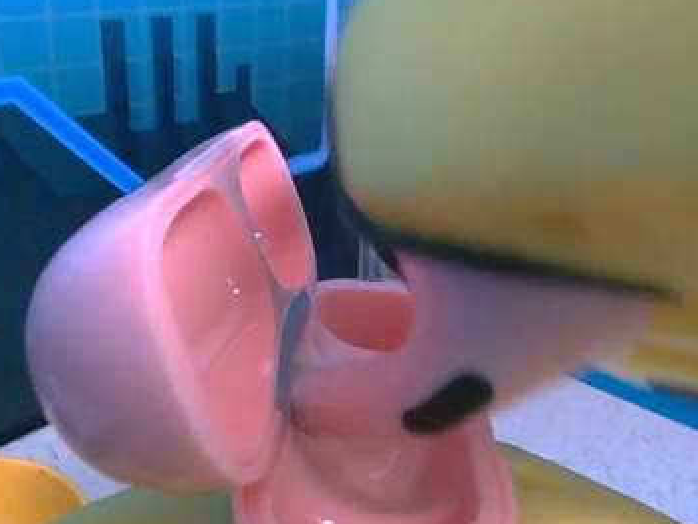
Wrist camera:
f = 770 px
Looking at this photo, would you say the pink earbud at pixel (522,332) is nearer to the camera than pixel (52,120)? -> Yes
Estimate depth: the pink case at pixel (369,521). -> 6.2 centimetres
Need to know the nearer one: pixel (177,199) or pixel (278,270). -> Pixel (177,199)
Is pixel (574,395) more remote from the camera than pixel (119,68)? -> Yes
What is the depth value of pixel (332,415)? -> 6.8 centimetres
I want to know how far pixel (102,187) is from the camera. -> 58.1 centimetres
